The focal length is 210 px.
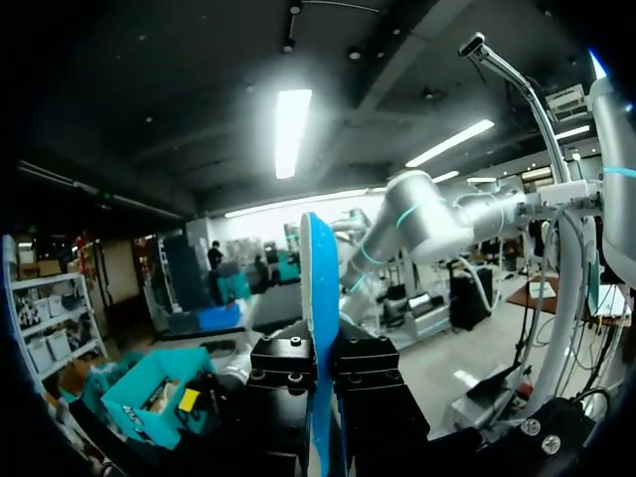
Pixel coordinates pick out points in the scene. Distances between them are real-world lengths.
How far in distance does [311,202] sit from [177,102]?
3.628 m

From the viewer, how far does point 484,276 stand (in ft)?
5.203

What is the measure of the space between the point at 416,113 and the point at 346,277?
335.8 cm

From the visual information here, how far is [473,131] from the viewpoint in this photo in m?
2.413

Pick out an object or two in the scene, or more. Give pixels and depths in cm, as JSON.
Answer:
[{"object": "insole", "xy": [321, 298], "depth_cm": 9.4}]

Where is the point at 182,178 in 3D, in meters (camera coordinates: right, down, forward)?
(-2.796, -1.302, 3.356)

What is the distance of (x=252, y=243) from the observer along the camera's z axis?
15.320ft

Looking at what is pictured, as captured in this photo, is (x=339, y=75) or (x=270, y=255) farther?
(x=270, y=255)

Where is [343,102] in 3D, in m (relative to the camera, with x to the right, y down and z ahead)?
(0.270, -1.870, 2.331)

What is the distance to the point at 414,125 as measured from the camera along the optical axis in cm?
298.9

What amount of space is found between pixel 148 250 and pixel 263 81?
3.730 m

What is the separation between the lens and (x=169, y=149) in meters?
2.387

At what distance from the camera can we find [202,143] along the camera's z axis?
2554mm

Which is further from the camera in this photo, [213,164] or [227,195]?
[227,195]

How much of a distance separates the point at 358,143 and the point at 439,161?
2.326m

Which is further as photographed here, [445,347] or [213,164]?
[213,164]

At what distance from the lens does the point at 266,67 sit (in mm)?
1538

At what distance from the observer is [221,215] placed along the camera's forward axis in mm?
4605
